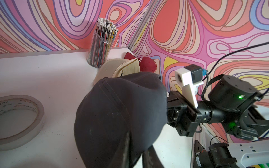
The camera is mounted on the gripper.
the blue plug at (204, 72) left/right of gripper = right
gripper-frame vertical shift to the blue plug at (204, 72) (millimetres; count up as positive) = 14
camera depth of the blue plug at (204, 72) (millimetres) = 203
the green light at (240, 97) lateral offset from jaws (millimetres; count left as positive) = -223
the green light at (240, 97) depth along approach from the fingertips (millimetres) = 102
